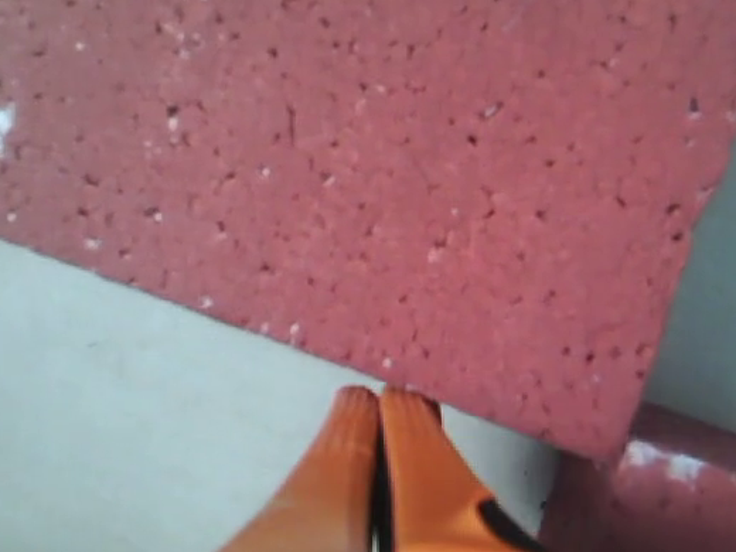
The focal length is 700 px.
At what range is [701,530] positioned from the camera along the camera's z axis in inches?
3.99

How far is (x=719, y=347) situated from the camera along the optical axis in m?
0.146

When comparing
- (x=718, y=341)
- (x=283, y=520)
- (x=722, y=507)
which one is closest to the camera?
(x=283, y=520)

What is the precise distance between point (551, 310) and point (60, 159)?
0.082 meters

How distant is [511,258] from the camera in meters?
0.105

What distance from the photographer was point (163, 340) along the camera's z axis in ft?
0.536

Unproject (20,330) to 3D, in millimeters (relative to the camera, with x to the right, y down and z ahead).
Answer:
(-82, 13, 169)

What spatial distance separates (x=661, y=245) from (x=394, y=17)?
53 millimetres

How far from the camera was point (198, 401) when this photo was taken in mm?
162

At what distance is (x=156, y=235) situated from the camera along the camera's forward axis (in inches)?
4.47

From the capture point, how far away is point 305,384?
0.158m

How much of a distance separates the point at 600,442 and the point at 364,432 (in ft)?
0.116

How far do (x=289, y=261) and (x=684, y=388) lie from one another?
0.299 ft

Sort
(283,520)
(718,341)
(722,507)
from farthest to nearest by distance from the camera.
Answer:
(718,341), (722,507), (283,520)

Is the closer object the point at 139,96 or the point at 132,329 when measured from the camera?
the point at 139,96

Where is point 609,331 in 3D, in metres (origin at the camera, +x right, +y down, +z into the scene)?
(0.036, 0.008, 0.103)

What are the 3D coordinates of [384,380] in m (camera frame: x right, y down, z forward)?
(0.003, 0.016, 0.109)

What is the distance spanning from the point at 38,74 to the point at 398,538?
0.093m

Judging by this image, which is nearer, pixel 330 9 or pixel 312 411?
pixel 330 9

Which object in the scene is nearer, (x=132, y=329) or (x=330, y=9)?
(x=330, y=9)

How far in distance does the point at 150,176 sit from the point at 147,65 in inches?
0.70

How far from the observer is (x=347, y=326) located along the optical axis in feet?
0.358

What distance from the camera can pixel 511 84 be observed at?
0.343 feet
